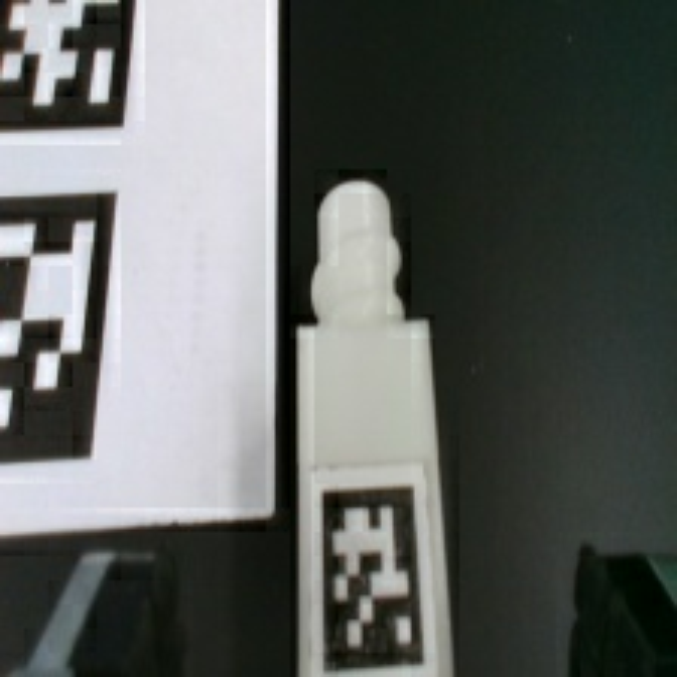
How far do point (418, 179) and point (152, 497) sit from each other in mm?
96

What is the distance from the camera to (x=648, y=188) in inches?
6.19

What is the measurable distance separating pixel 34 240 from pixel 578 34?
18.5 centimetres

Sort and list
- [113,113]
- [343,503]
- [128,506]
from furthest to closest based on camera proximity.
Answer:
[113,113] → [128,506] → [343,503]

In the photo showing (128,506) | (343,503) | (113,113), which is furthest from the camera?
(113,113)

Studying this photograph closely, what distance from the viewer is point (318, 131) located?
15.8 centimetres

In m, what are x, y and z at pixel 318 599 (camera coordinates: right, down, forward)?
(-0.005, 0.030, 0.096)

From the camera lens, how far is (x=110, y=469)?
130mm

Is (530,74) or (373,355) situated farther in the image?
(530,74)

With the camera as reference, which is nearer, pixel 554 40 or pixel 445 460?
pixel 445 460

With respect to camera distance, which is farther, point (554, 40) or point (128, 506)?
point (554, 40)

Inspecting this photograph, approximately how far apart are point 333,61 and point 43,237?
0.10 meters

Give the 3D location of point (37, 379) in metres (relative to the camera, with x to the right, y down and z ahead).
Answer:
(-0.086, 0.007, 0.135)

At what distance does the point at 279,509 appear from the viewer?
0.13m

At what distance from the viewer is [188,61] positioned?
0.532ft

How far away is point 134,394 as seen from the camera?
0.14 meters

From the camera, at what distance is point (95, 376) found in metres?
0.14

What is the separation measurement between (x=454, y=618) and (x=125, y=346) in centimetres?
10.1

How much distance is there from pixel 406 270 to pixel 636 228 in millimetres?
75

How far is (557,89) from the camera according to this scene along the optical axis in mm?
165

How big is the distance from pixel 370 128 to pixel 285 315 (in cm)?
4.7

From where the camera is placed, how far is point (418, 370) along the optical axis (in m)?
0.11

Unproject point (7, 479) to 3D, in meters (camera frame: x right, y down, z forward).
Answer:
(-0.090, 0.022, 0.128)
